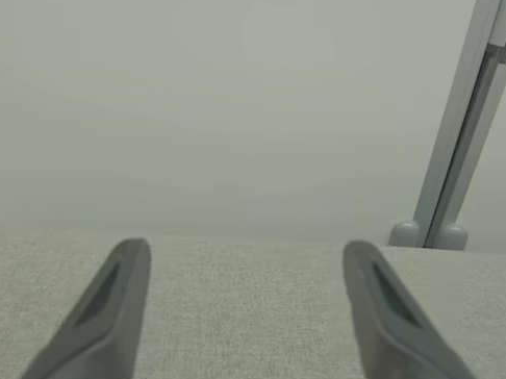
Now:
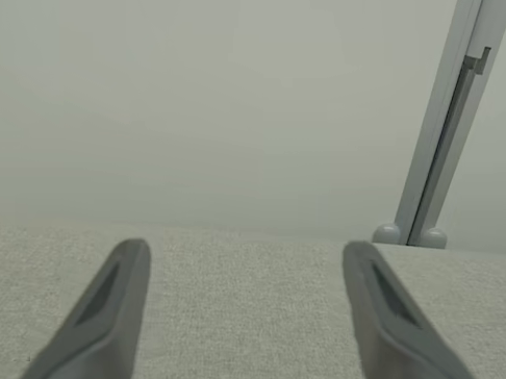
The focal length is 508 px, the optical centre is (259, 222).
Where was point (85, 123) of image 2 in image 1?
[91, 123]
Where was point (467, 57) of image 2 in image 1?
[490, 45]
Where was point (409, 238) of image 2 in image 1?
[428, 236]
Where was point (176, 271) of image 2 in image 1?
[196, 288]
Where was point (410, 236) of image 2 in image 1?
[429, 233]
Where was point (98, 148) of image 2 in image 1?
[105, 149]
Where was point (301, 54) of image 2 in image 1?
[315, 46]
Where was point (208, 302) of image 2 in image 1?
[233, 324]
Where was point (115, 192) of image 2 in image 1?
[123, 193]
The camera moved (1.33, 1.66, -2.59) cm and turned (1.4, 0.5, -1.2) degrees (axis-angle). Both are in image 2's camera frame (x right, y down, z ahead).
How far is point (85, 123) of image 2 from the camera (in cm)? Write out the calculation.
Same point in image 1: (91, 123)
Lens distortion: small
With the camera's turn undone = (91, 123) rotated by (-1.4, -0.5, 1.2) degrees = (89, 132)
Parallax in y = 132 − 123 = 9 px, too small to triangulate
Estimated depth ≈ 67.1 cm
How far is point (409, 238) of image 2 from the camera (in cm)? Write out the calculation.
Same point in image 1: (428, 236)
Lens distortion: small
With the camera's turn undone = (428, 236) rotated by (-1.4, -0.5, 1.2) degrees = (423, 252)
Parallax in x = 423 − 409 = 14 px
Pixels from centre = 423 − 259 = 164 px
Depth = (focal length × move right − pixels from centre × move ahead) / parallax = (508 × 1.33 − 164 × (-2.59)) / 14 = (675.64 − (-424.76)) / 14 = 1100.4 / 14 = 78.6 cm
